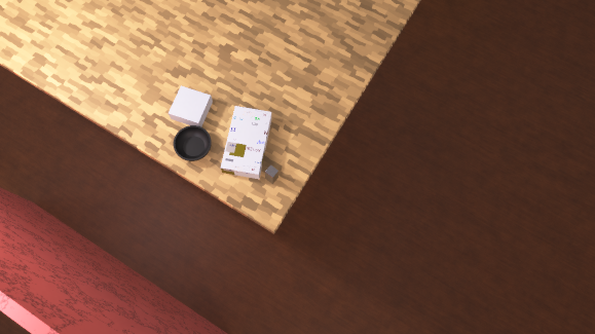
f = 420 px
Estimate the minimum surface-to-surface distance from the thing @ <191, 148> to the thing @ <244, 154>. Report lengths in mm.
41 millimetres

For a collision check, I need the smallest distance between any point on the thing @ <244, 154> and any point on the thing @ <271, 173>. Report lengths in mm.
15 millimetres

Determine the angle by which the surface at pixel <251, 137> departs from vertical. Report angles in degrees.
90°

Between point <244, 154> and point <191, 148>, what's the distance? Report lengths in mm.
152 millimetres

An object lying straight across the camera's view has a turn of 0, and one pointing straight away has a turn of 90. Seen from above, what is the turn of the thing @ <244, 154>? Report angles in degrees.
80°

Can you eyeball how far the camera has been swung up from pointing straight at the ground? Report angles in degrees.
20°

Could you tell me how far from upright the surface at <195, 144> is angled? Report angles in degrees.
90°

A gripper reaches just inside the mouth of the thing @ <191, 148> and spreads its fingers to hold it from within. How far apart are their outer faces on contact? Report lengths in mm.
91 millimetres

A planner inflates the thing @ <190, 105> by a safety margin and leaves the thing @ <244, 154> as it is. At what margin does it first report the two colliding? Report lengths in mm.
74 millimetres

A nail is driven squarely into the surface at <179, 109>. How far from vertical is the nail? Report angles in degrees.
1°

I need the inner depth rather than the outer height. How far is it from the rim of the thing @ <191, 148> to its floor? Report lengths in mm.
24 millimetres

